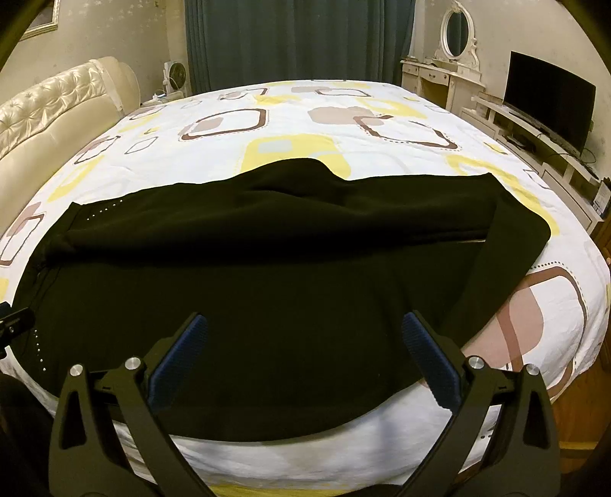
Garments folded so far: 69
1. What depth would a depth sensor at the camera report for the spot at 425,354 in cm? Leave out the unit.
8.0
2. What's the distance from my viewpoint to the spot at 294,211 in cm? Leave out the unit.
22.3
3. Please identify which of the spot at 270,64 and the spot at 446,285 is nearest the camera.
spot at 446,285
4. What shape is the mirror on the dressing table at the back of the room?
Oval
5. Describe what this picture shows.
A two-fingered gripper is held over a bed in a bedroom, where a dark piece of clothing or fabric lies spread on a white patterned cover.
6. Compare the depth of the spot at 364,107 and the spot at 286,275. Which is farther?
spot at 364,107
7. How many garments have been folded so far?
69 garments have been folded so far.
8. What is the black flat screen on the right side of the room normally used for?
It is normally used for watching shows, films or other video.
